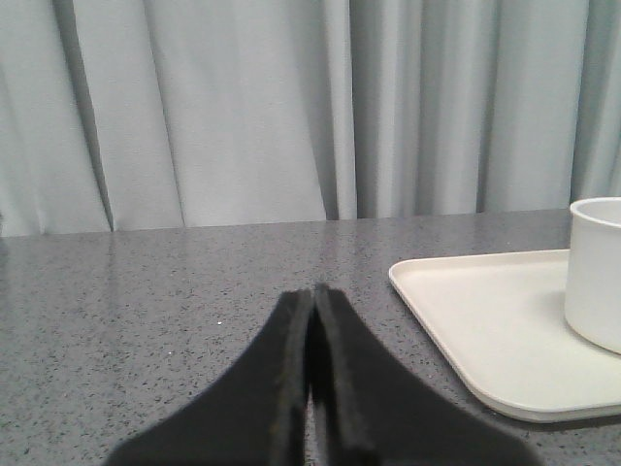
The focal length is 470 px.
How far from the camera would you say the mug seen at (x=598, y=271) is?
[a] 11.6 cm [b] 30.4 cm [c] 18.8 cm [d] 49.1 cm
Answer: [b]
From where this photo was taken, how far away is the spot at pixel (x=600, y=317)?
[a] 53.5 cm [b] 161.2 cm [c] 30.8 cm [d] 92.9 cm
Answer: [c]
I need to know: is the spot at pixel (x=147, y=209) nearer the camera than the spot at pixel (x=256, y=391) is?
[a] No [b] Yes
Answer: [a]
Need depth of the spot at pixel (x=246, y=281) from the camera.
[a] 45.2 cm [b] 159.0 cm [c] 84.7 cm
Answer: [a]
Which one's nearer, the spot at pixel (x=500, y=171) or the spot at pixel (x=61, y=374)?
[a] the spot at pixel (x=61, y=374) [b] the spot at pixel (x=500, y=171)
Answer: [a]
